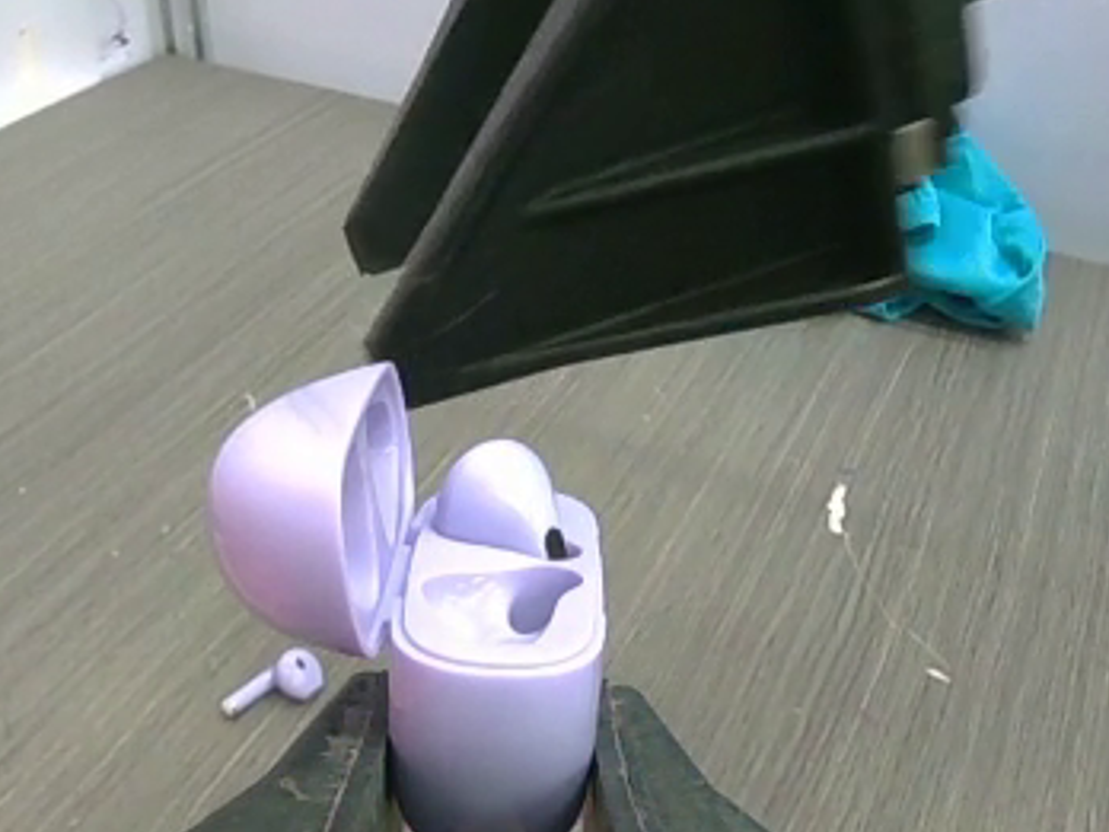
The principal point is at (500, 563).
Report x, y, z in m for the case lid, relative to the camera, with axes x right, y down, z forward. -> (-0.017, -0.007, 0.111)
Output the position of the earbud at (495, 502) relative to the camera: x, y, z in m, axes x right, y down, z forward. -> (0.000, -0.006, 0.134)
